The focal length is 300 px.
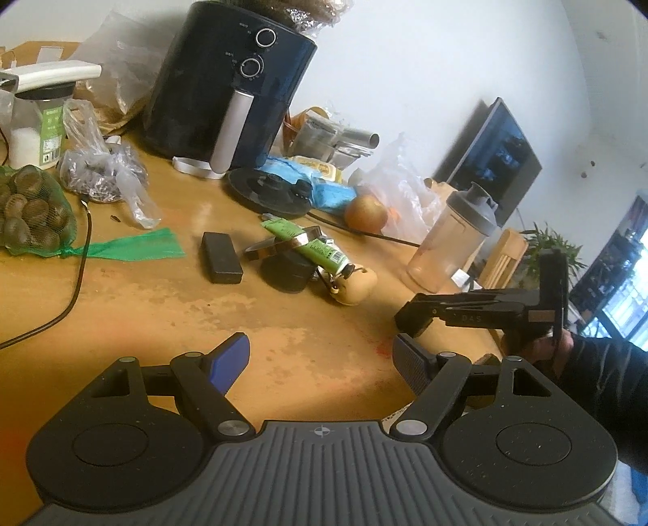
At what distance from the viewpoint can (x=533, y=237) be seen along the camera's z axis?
1623 mm

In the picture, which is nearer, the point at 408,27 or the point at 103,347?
the point at 103,347

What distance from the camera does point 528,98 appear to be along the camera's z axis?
117.8cm

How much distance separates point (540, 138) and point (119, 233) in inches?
85.96

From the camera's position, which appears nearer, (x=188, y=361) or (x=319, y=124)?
(x=188, y=361)

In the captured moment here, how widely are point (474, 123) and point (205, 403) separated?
153.3cm

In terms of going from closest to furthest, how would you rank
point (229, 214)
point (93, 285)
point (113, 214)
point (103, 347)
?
1. point (103, 347)
2. point (93, 285)
3. point (113, 214)
4. point (229, 214)

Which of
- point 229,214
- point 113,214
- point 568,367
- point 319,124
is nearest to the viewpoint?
point 568,367

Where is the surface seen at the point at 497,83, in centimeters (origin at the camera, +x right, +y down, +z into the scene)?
(84.2, -89.6, 105.5)

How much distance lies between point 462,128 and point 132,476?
4.917 feet

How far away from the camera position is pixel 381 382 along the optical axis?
0.293 meters

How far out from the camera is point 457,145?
1231mm

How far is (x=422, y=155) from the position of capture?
1209 millimetres

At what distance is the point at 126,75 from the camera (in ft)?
1.230

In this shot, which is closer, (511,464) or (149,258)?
(511,464)

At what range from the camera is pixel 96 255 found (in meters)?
0.227

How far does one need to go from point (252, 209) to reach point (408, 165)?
1.402 feet

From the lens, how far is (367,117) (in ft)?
3.184

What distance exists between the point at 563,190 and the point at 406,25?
86.57 inches

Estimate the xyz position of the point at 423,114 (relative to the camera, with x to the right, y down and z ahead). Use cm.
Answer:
(41.4, -63.2, 105.1)

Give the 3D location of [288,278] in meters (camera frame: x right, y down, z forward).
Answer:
(-0.035, 0.008, 0.323)

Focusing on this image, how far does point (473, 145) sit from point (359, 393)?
1292 mm

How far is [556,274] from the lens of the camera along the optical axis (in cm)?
22.4
